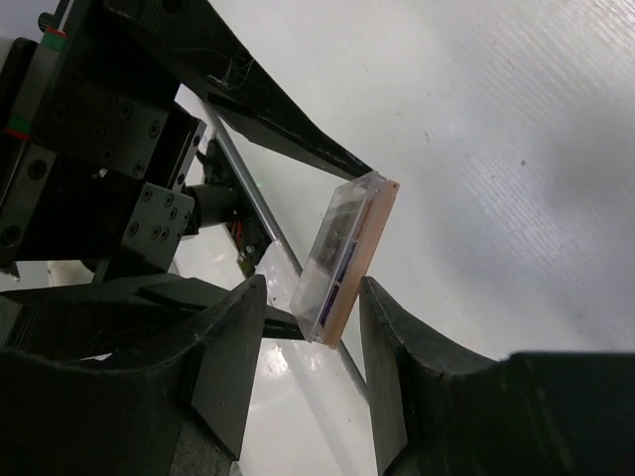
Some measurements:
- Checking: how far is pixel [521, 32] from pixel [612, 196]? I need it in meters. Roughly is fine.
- about 0.11 meters
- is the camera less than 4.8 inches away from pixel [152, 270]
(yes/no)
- no
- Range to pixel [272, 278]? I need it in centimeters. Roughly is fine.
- about 54 centimeters
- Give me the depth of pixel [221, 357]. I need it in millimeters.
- about 91 millimeters
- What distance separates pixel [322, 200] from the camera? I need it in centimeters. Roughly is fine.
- about 42 centimeters
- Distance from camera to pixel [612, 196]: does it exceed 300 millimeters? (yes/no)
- no
